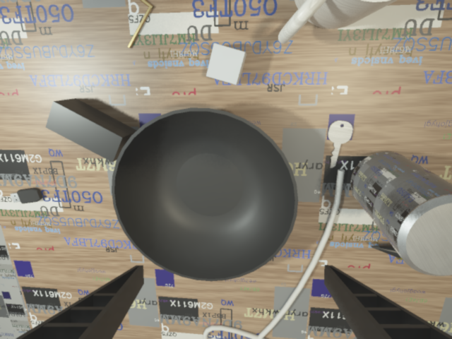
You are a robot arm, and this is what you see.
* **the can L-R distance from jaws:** right by 12.5 cm
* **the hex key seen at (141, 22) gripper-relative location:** left by 9.2 cm, then up by 17.6 cm, then forward by 18.0 cm
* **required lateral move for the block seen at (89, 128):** left
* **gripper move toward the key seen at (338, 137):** right by 11.1 cm, then up by 6.2 cm, then forward by 18.8 cm
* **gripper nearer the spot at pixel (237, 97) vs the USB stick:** the spot at pixel (237, 97)
